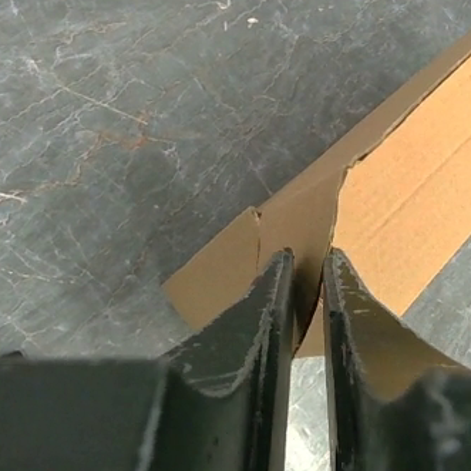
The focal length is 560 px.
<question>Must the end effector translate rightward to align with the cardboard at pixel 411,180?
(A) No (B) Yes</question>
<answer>B</answer>
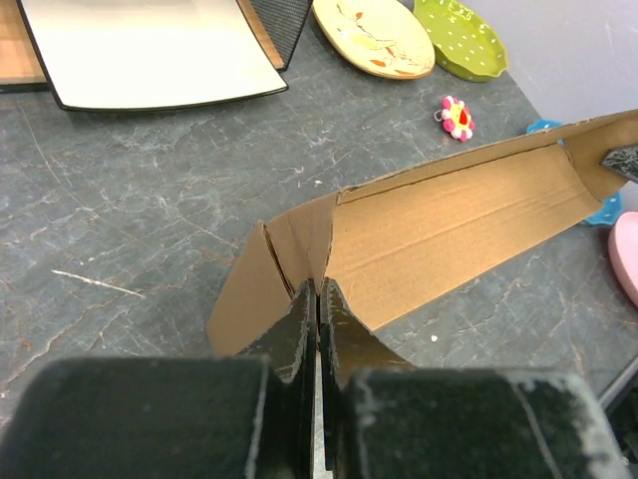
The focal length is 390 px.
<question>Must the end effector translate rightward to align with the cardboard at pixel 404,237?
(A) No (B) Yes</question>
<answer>B</answer>
